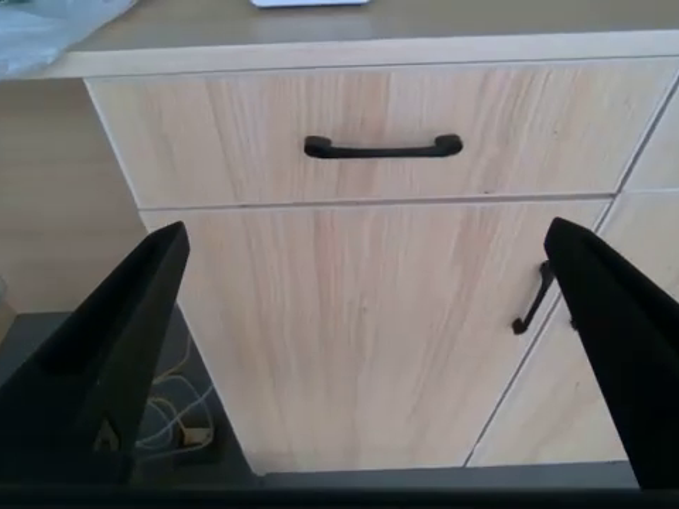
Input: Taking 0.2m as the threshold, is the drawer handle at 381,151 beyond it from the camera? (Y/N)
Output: Y
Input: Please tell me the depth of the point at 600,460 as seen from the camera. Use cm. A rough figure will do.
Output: 117
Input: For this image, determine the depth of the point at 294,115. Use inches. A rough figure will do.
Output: 14
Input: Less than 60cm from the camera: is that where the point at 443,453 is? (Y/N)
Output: N
